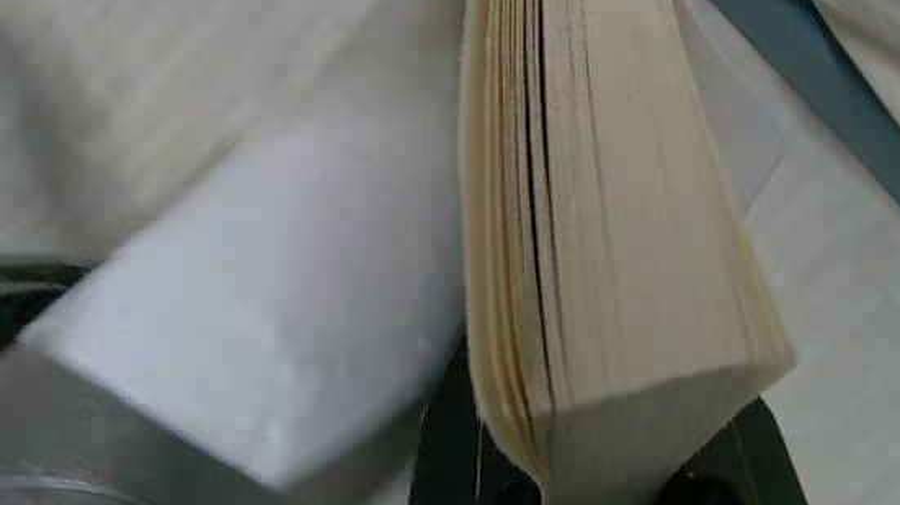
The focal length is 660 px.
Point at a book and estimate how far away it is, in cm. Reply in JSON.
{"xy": [626, 332], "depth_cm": 6.0}
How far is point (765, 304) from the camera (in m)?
0.063
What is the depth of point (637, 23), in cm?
7.6
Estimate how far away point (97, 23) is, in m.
0.635
